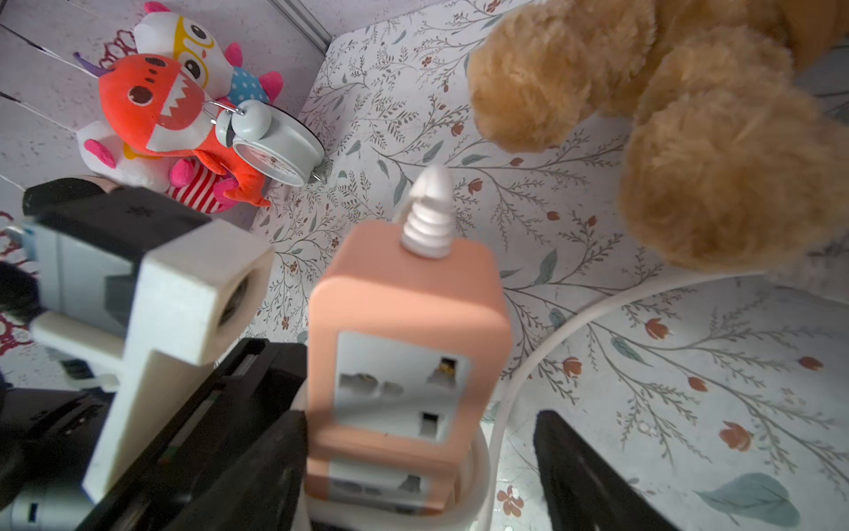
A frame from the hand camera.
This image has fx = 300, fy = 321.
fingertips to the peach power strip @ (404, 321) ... 46 millimetres
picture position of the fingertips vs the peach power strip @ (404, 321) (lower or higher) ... lower
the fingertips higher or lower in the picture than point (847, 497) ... higher
